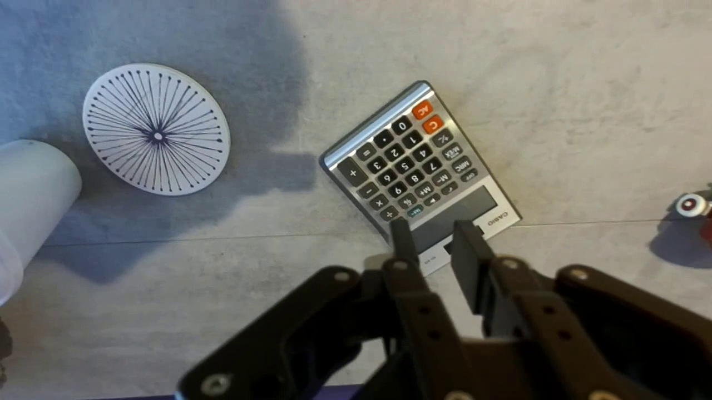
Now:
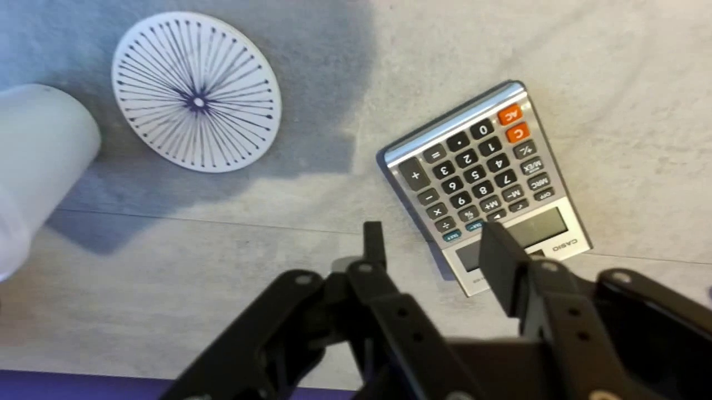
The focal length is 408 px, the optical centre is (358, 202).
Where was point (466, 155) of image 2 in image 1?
[393, 150]
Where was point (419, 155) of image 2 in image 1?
[353, 155]
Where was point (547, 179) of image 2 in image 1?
[468, 161]
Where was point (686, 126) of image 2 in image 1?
[582, 100]
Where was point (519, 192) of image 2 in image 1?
[447, 176]
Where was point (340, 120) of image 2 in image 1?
[281, 135]
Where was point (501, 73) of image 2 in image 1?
[409, 76]
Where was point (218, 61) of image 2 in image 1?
[169, 100]
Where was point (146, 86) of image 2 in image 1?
[112, 129]
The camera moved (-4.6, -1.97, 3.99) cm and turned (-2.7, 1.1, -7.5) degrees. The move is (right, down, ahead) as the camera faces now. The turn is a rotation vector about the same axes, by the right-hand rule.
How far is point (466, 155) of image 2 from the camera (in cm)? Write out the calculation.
Same point in image 1: (393, 150)
Lens distortion: small
Without the rotation = (393, 150) rotated by (2.7, -1.1, 7.5) degrees = (393, 135)
Parallax in x = 393 - 466 = -73 px
Pixels from centre = 393 - 358 = 35 px
Depth = (focal length * move right - pixels from centre * move ahead) / parallax = (408 * (-4.6) - 35 * 3.99) / (-73) = (-1876.8 - 139.65) / (-73) = -2016.45 / (-73) = 27.6 cm
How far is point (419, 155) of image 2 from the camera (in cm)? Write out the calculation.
Same point in image 1: (353, 155)
Lens distortion: small
Without the rotation = (353, 155) rotated by (2.7, -1.1, 7.5) degrees = (353, 135)
Parallax in x = 353 - 419 = -66 px
Pixels from centre = 353 - 358 = -5 px
Depth = (focal length * move right - pixels from centre * move ahead) / parallax = (408 * (-4.6) - (-5) * 3.99) / (-66) = (-1876.8 - (-19.95)) / (-66) = -1856.85 / (-66) = 28.1 cm
